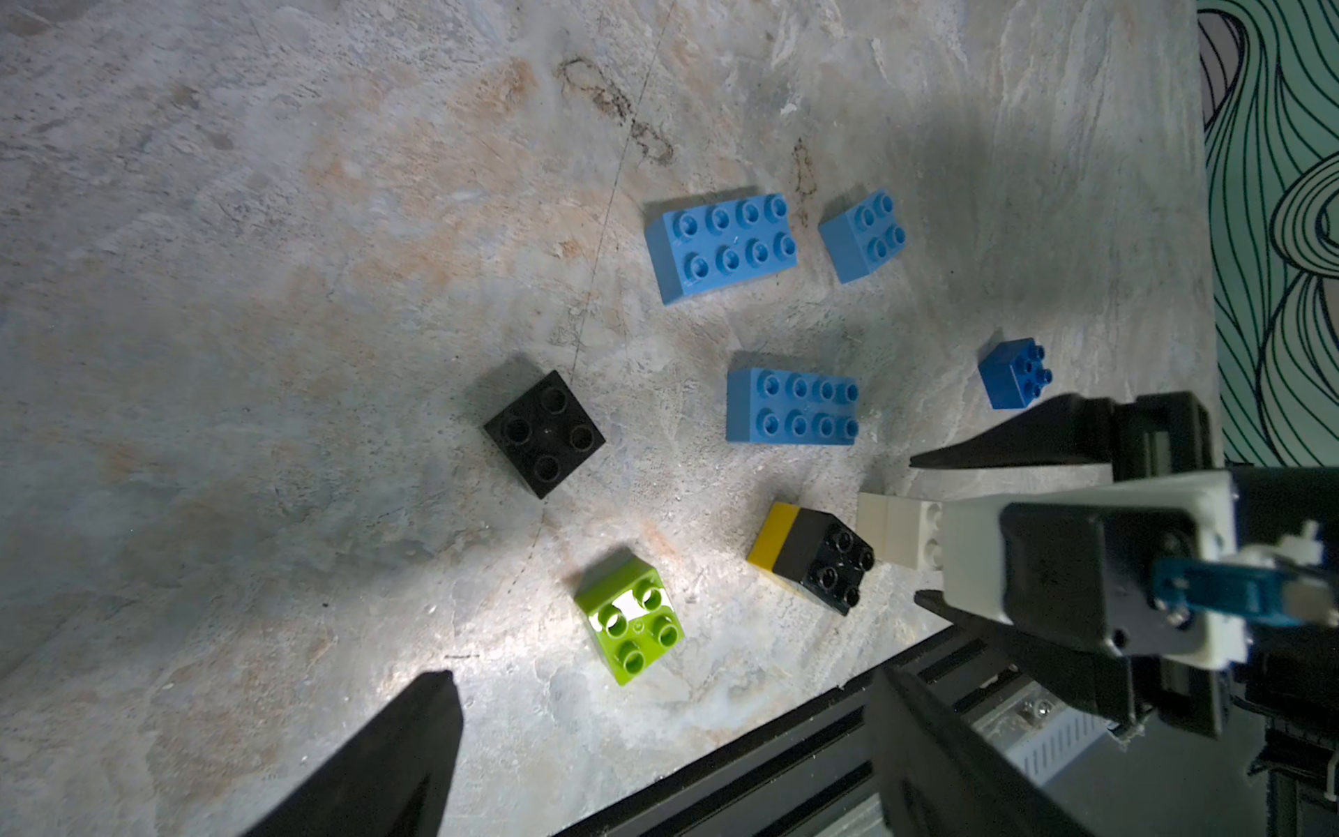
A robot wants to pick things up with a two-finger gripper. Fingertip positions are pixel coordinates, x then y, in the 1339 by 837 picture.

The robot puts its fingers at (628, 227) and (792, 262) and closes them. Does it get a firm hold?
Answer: Yes

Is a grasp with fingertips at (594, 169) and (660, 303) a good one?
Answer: No

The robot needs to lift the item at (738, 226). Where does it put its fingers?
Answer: [[702, 190], [734, 315]]

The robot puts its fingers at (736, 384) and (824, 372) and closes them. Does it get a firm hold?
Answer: No

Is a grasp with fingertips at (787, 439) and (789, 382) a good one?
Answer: No

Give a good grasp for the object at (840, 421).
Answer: [[787, 467], [788, 354]]

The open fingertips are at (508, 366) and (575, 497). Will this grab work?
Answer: Yes

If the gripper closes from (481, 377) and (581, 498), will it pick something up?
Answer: Yes

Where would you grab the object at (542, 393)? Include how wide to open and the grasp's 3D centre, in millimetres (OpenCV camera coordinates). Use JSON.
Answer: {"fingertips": [[483, 483], [594, 389]], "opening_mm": 54, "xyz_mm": [-46, 3, 180]}

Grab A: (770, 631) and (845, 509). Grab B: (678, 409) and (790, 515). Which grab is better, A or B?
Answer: A

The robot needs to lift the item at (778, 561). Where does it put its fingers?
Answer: [[769, 603], [814, 501]]

